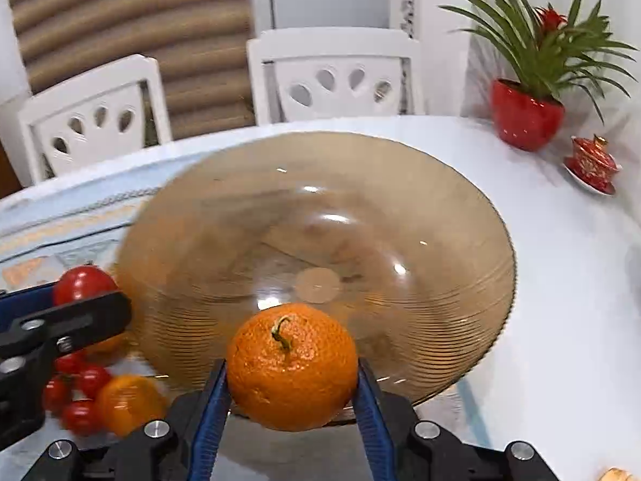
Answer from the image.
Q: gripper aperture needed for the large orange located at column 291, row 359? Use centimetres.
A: It's about 4.3 cm across.
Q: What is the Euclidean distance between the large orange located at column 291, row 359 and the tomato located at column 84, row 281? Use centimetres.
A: I get 9.5 cm.
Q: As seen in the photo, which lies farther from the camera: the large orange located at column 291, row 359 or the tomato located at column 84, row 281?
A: My answer is the tomato.
